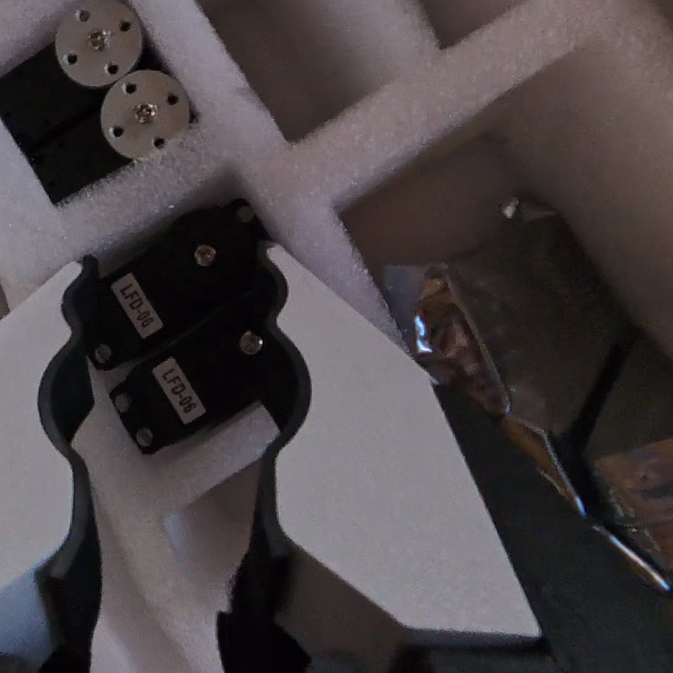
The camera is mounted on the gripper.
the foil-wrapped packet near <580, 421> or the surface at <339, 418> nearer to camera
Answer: The surface at <339, 418>
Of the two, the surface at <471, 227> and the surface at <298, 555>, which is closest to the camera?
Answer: The surface at <298, 555>
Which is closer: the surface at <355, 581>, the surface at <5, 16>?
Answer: The surface at <355, 581>
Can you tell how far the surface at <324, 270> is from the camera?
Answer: About 5.4 in
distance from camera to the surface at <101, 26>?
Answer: About 5.3 in
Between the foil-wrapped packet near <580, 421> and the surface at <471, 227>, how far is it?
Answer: About 2.7 in
